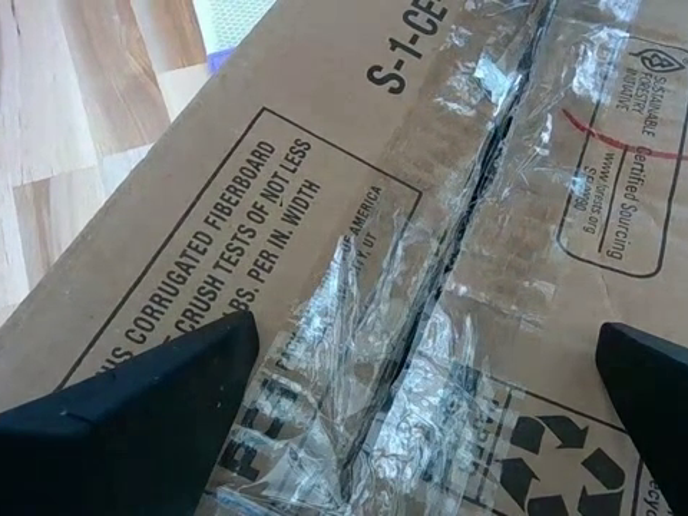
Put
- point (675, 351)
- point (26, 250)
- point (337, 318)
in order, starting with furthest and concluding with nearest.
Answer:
point (26, 250), point (337, 318), point (675, 351)

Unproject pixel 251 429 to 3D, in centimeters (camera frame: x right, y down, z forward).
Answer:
(-1.9, 3.6, 9.9)

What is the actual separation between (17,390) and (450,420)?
9.1 cm

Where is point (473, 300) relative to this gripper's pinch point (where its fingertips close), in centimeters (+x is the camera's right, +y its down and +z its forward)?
(1.2, -1.0, 0.4)

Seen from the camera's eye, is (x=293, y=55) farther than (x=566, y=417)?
Yes

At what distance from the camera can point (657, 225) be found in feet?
0.391

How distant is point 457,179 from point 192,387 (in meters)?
0.084

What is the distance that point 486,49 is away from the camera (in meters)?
0.144

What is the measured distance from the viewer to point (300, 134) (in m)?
0.130

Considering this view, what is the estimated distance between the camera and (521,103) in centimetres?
13.6

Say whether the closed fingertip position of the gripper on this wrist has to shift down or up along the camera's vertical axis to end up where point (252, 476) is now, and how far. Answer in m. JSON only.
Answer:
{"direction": "down", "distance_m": 0.024}

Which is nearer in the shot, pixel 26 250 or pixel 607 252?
pixel 607 252

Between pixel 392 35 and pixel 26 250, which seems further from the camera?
pixel 26 250

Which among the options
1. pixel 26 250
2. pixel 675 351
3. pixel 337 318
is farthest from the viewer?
pixel 26 250

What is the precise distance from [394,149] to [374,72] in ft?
0.092

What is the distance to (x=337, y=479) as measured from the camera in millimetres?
95

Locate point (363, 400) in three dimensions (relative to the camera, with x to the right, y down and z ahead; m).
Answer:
(0.004, 0.032, 0.102)

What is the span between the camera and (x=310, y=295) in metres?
0.112

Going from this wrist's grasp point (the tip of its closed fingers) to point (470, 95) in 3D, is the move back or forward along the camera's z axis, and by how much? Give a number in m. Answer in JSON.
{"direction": "forward", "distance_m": 0.029}

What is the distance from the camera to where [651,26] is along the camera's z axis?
151 mm

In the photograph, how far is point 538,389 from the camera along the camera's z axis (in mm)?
102

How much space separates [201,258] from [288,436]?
0.153ft

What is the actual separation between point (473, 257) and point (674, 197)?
6.3 centimetres

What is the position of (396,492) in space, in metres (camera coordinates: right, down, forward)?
(0.011, 0.048, 0.094)

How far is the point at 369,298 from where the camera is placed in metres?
0.112

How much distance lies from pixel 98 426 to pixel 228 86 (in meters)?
0.102

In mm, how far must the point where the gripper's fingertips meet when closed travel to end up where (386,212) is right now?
36
